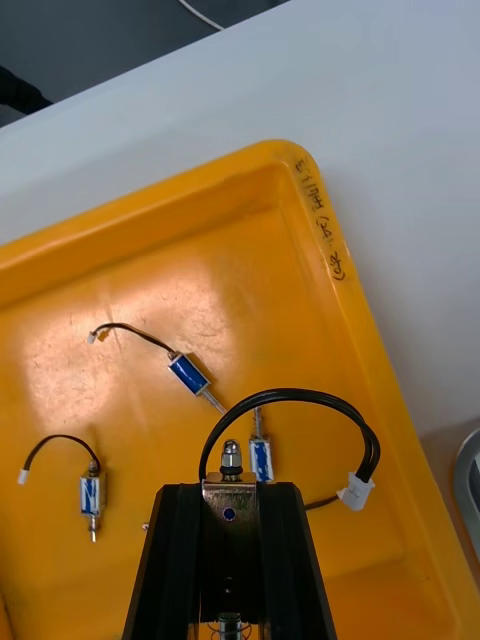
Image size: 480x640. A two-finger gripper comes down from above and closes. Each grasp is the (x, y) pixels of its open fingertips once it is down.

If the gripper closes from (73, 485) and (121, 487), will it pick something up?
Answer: Yes

